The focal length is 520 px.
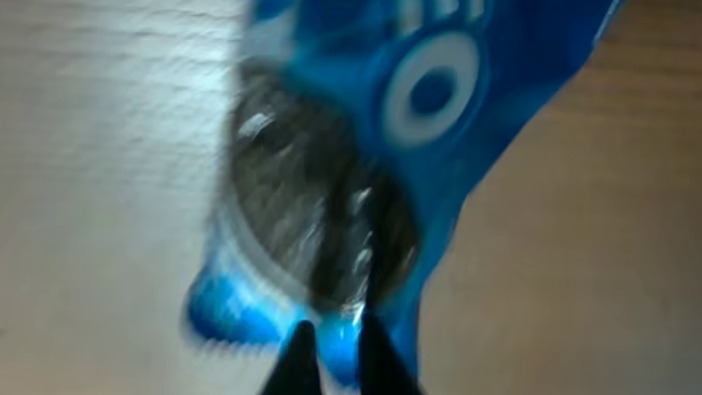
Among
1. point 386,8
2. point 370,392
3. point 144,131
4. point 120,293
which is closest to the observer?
point 370,392

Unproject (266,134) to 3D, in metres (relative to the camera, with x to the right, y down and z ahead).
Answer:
(-0.017, -0.013, 0.103)

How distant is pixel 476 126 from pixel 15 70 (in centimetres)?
9.8

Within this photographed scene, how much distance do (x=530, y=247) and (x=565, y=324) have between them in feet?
0.143

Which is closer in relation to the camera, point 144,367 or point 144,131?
point 144,131

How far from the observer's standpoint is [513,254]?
0.148 m

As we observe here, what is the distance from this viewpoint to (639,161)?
0.126 meters

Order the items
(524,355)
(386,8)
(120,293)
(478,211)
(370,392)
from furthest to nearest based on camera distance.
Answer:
(524,355), (120,293), (478,211), (386,8), (370,392)

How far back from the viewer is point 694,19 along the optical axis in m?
0.102

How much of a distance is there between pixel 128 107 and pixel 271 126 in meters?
0.035

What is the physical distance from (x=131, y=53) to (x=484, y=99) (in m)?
0.072

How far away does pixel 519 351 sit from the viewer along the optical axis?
185 mm

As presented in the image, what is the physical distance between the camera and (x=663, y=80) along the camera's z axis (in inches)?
4.36

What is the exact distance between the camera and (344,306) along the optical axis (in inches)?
3.99

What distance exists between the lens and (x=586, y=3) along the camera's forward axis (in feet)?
0.318

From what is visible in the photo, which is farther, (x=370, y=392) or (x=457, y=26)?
(x=457, y=26)

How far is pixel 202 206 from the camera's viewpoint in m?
0.132

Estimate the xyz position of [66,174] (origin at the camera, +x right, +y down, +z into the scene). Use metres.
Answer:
(-0.070, -0.006, 0.124)

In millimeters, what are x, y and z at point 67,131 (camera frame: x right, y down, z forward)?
(-65, -15, 115)

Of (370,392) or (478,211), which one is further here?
(478,211)

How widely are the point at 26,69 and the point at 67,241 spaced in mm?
55

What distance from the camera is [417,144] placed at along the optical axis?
102 millimetres

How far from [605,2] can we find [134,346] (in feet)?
0.564
